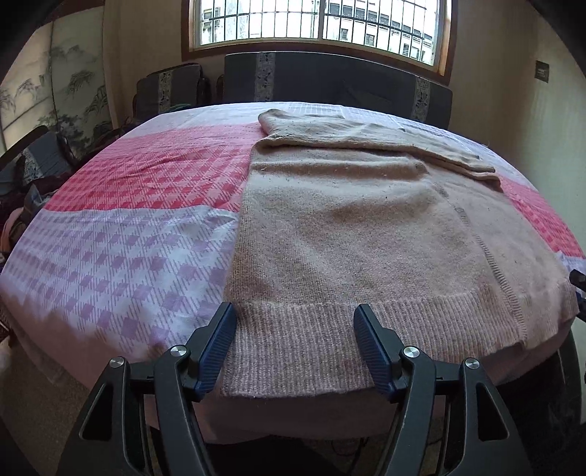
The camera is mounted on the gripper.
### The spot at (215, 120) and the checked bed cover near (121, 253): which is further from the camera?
spot at (215, 120)

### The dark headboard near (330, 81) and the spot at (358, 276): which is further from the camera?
dark headboard near (330, 81)

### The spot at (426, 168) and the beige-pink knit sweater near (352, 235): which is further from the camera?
spot at (426, 168)

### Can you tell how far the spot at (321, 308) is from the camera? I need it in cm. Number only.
13.0

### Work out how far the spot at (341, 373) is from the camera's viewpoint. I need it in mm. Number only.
101

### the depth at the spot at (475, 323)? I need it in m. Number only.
0.116

